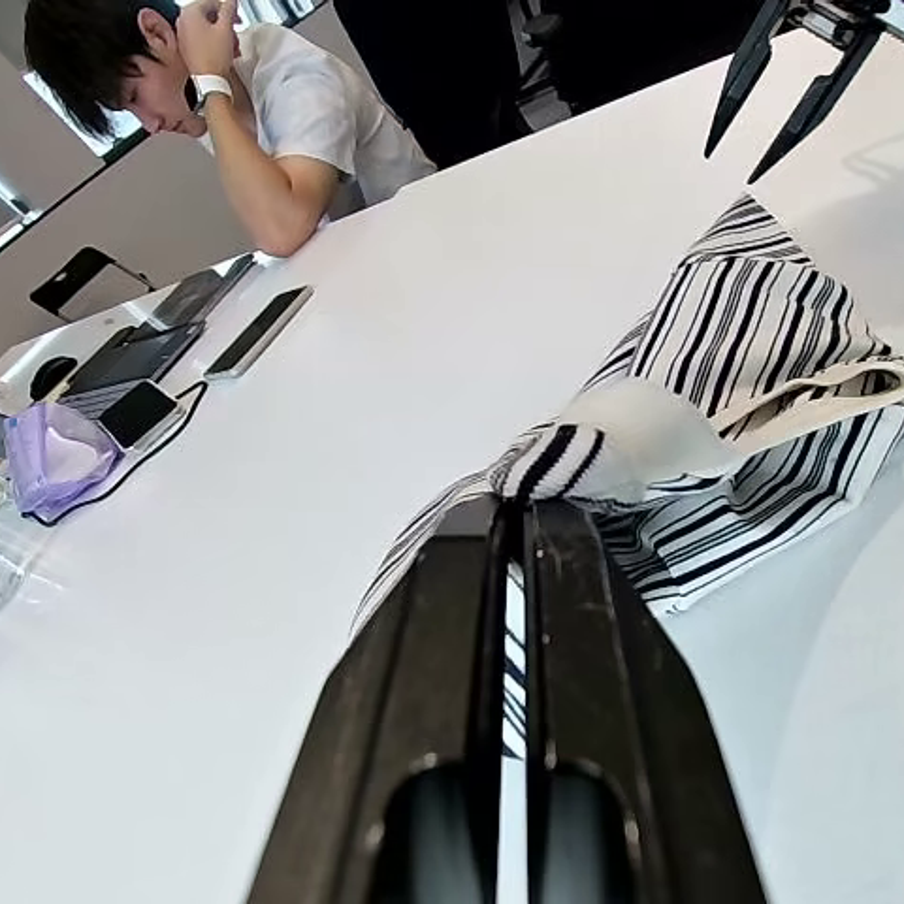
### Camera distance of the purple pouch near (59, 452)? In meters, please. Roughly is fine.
0.60 meters

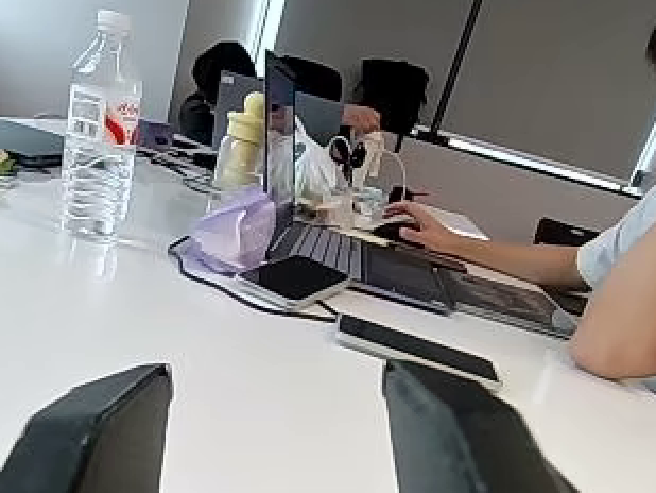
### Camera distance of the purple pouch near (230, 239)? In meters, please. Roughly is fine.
0.69 meters

